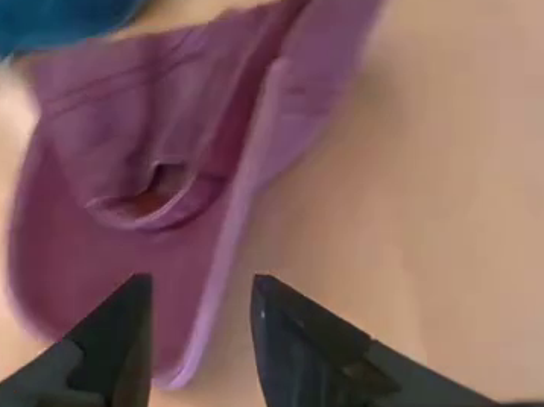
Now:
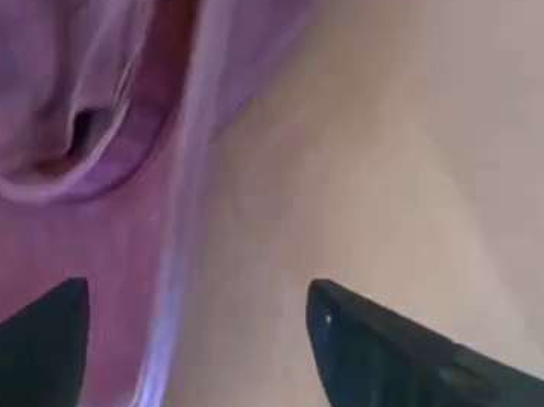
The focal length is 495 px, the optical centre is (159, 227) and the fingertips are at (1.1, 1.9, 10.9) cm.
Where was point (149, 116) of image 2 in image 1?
[210, 179]
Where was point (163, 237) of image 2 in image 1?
[210, 268]
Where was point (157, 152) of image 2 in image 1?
[212, 205]
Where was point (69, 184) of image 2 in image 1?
[147, 221]
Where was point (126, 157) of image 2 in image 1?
[190, 205]
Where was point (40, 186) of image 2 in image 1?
[124, 218]
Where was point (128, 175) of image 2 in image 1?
[189, 218]
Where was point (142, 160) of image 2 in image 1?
[201, 210]
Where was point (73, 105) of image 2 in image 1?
[154, 158]
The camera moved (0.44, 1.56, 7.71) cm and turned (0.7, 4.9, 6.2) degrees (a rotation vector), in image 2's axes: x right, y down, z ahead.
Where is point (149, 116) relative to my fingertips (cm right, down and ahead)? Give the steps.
In image 1: (210, 179)
Lens distortion: small
With the camera's turn undone = (210, 179) rotated by (-0.7, -4.9, -6.2) degrees = (162, 182)
Disparity in y = 182 - 116 = 66 px
Pixels from centre = 182 - 227 = -45 px
Depth = (focal length * move down - pixels from centre * move ahead) / disparity = (495 * 1.56 - (-45) * 7.71) / 66 = (772.2 - (-346.95)) / 66 = 1119.15 / 66 = 17.0 cm
Right of the camera = (x - centre x) * depth / focal length = (149 - 159) * 17.0 / 495 = -0.3 cm
Down from the camera = (y - centre y) * depth / focal length = (116 - 227) * 17.0 / 495 = -3.8 cm
Offset = (right, down, depth) - fingertips = (-0.3, -3.8, 17.0) - (1.1, 1.9, 10.9) = (-1.4, -5.7, 6.1) cm
Is that point where the fingertips would close? no
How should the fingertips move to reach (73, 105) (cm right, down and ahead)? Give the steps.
In image 1: (154, 158)
Lens distortion: small
With the camera's turn undone = (154, 158) rotated by (-0.7, -4.9, -6.2) degrees = (105, 167)
Disparity in y = 167 - 105 = 62 px
Pixels from centre = 167 - 227 = -60 px
Depth = (focal length * move down - pixels from centre * move ahead) / disparity = (495 * 1.56 - (-60) * 7.71) / 62 = (772.2 - (-462.6)) / 62 = 1234.8 / 62 = 19.9 cm
Right of the camera = (x - centre x) * depth / focal length = (73 - 159) * 19.9 / 495 = -3.5 cm
Down from the camera = (y - centre y) * depth / focal length = (105 - 227) * 19.9 / 495 = -4.9 cm
Offset = (right, down, depth) - fingertips = (-3.5, -4.9, 19.9) - (1.1, 1.9, 10.9) = (-4.6, -6.8, 9.0) cm
Is that point where the fingertips would close? no
